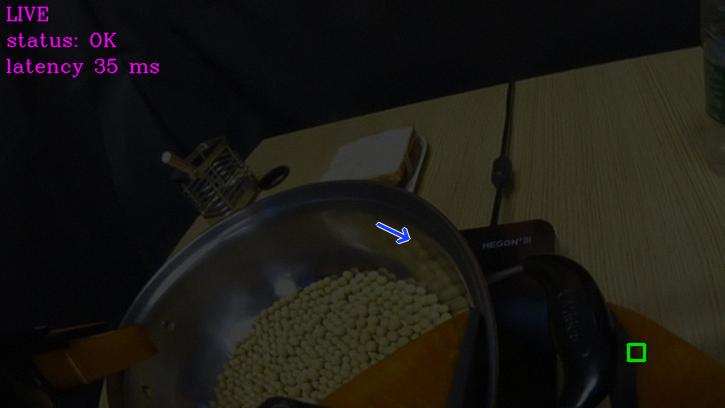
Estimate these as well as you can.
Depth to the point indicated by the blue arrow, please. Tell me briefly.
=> About 21.7 cm from the camera.
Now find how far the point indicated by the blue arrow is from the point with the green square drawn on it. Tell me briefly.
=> 13.6 cm or so.
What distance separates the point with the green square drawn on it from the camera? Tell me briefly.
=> The point with the green square drawn on it sits about 9.4 cm away.
